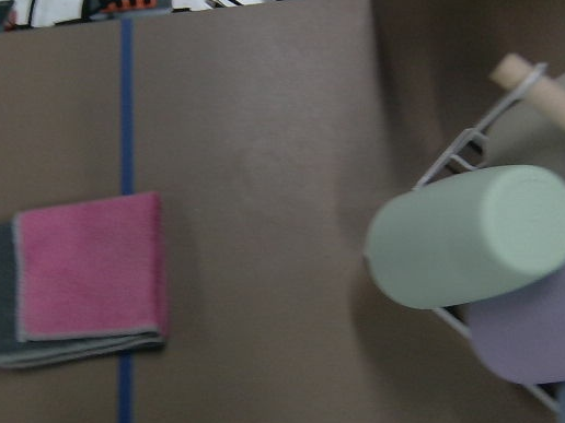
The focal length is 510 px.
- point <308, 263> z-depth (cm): 39
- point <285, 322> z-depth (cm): 38
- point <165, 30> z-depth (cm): 44
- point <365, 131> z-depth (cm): 42
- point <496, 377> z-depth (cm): 37
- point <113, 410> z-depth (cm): 36
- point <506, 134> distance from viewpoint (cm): 33
